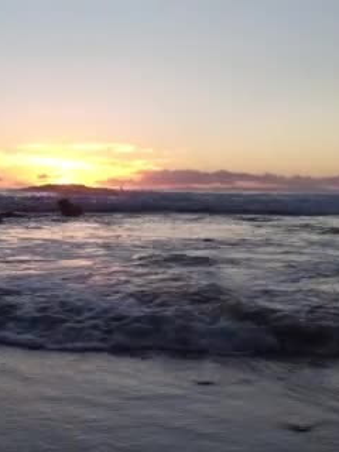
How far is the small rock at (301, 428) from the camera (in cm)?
449.2
